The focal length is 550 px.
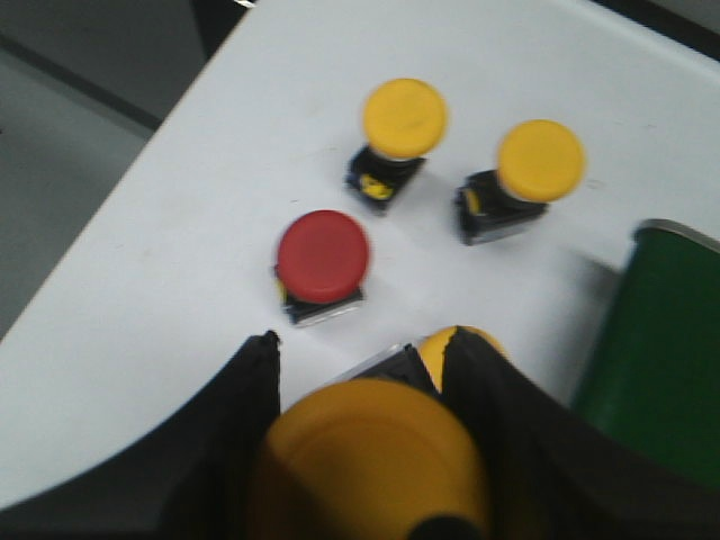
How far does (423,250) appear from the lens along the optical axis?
11.72 inches

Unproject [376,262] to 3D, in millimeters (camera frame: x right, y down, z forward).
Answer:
(8, 9, 294)

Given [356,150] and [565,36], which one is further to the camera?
[565,36]

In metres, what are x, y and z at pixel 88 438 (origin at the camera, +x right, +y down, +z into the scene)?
(-0.127, 0.090, 0.260)

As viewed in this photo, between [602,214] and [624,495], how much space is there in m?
0.272

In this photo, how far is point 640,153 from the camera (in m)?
0.324

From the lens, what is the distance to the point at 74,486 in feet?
0.222

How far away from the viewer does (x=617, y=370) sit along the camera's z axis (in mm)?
218

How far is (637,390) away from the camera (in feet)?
0.704

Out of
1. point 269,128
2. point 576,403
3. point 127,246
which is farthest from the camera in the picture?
point 269,128

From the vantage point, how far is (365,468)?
0.089m

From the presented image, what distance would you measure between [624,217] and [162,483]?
30.2 centimetres

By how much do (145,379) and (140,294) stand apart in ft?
0.139

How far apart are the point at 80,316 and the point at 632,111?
327mm

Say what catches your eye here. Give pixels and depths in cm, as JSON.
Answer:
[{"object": "yellow button", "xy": [366, 451], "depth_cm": 9.0}]

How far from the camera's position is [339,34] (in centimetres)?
33.3

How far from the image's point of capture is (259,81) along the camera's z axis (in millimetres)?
319

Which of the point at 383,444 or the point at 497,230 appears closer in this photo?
the point at 383,444
